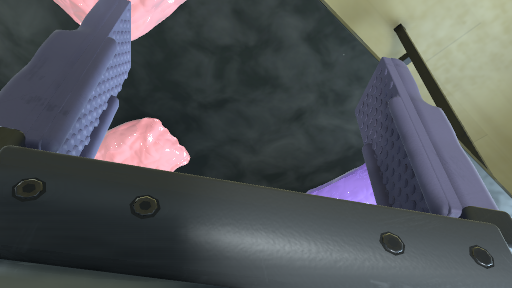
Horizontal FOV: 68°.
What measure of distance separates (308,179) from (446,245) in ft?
1.541

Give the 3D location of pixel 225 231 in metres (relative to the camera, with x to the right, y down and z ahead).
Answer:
(-0.005, 0.014, 0.061)

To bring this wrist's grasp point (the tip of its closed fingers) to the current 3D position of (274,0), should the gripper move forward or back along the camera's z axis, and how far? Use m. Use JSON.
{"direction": "forward", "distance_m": 0.215}

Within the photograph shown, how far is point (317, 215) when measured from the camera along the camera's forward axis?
0.224 ft

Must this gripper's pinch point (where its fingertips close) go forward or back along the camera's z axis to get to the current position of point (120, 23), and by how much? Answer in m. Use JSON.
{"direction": "back", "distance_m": 0.025}

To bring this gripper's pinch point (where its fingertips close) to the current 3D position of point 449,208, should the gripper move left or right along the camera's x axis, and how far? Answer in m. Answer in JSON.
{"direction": "right", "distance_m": 0.048}

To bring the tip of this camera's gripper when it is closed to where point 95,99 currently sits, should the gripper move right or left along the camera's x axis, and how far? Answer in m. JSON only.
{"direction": "left", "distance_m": 0.046}

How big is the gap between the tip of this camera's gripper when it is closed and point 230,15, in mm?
246

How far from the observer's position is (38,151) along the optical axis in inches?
2.55

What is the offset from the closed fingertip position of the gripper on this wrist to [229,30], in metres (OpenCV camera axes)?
(-0.026, -0.083, 0.236)

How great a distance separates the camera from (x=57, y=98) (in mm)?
90

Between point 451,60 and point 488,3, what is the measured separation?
193 millimetres

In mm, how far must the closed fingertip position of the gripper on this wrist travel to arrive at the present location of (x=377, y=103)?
50

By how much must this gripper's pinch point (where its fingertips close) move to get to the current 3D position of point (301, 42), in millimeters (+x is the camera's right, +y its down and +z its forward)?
(48, -73, 244)

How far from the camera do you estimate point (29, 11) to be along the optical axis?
1.234ft

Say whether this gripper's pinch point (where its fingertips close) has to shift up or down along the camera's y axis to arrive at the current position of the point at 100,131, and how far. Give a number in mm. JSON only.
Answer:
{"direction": "down", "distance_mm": 29}

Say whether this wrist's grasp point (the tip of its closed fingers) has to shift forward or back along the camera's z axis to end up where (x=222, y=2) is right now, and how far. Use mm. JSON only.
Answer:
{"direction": "forward", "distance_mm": 217}

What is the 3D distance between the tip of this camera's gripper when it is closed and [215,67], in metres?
0.274

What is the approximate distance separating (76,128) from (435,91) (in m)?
0.937

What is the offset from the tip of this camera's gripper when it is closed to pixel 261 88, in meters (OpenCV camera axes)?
(0.007, -0.031, 0.284)
